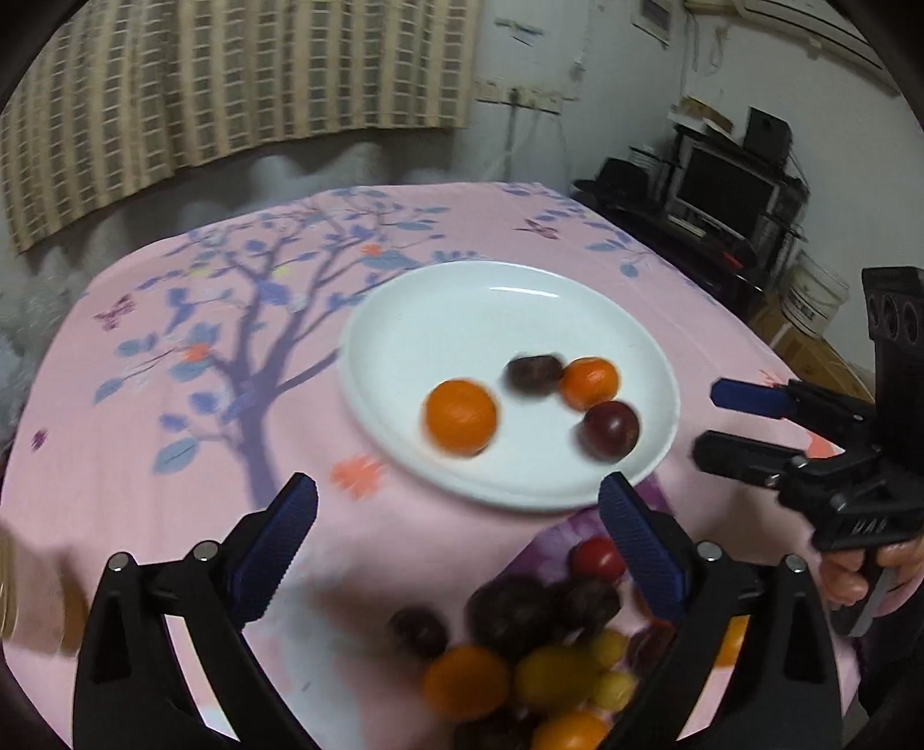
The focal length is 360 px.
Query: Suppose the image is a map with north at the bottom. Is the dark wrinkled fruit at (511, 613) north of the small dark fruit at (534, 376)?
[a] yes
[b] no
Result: a
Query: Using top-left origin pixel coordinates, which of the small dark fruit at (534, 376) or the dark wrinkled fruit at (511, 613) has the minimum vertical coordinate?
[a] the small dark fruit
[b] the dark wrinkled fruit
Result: a
